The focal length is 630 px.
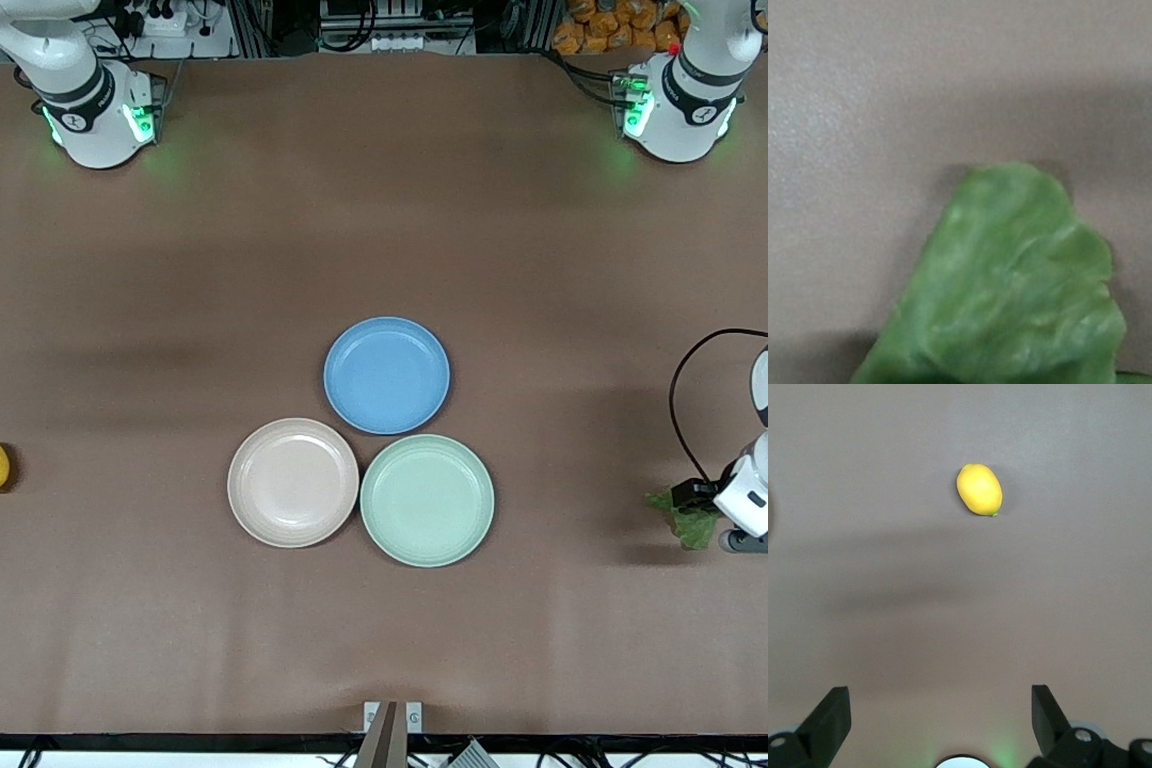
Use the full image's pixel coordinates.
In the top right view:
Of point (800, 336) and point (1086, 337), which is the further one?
point (800, 336)

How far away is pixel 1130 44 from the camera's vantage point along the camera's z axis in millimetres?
177

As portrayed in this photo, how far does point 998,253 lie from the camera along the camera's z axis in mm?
168

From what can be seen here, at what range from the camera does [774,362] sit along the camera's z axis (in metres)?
0.190

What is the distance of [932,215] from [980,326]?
0.036m

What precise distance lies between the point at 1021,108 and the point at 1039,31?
0.022 m

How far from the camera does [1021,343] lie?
0.165m

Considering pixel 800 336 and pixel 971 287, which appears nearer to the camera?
pixel 971 287

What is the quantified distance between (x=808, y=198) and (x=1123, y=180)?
0.092m

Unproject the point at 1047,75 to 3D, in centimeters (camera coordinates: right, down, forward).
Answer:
(2.5, -3.4, 17.9)

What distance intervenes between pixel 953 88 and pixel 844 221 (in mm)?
50

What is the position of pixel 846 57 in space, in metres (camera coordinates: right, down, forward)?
(-0.032, -0.039, 0.180)

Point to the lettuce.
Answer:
(1013, 300)

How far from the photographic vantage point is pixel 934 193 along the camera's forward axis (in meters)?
0.183

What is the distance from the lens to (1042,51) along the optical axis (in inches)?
7.01

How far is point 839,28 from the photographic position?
0.589ft

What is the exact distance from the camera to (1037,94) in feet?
0.588
